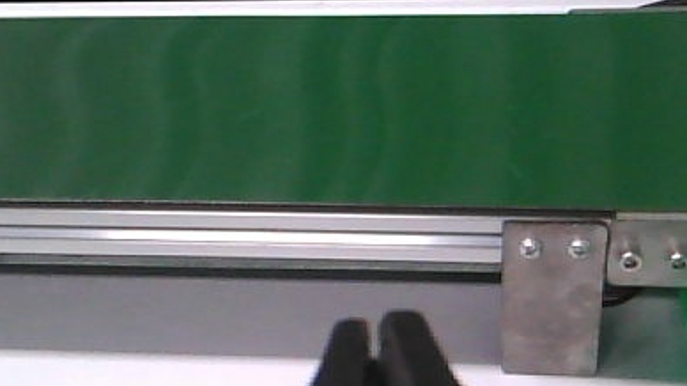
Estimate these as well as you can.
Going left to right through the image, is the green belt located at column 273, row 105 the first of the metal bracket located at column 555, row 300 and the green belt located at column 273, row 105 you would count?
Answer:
yes
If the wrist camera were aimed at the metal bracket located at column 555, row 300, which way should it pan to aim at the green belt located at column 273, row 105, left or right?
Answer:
left
